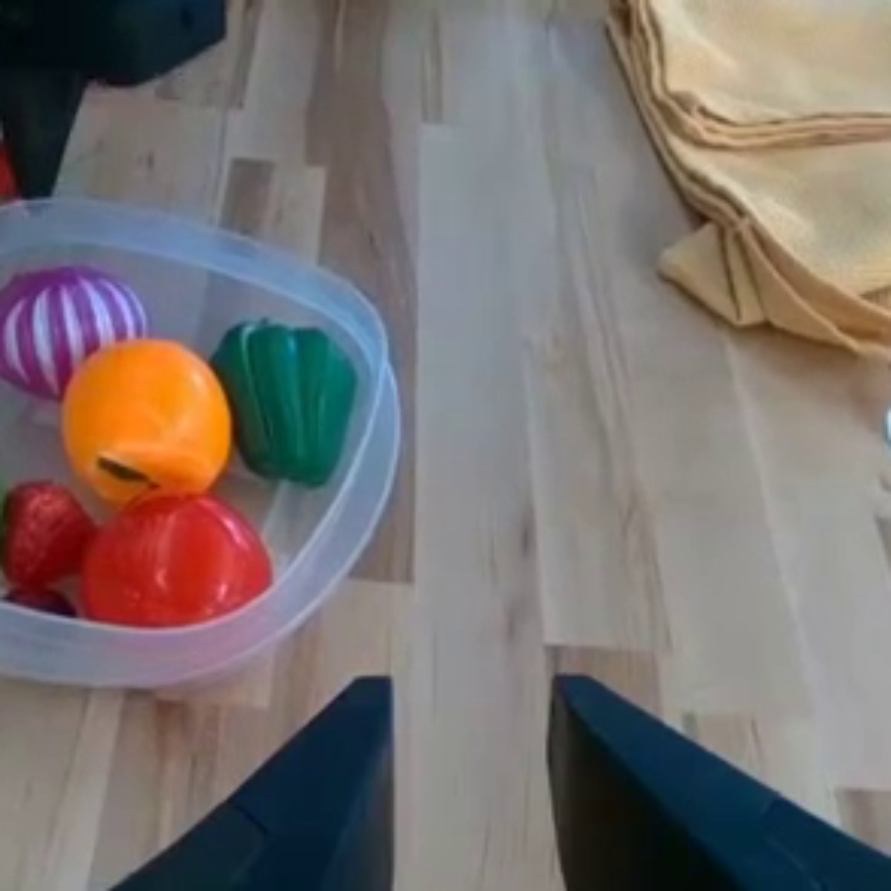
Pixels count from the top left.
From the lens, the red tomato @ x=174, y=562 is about 0.28 m away.
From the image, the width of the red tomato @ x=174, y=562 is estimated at 0.05 m.
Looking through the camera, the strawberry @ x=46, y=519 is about 0.29 m away.
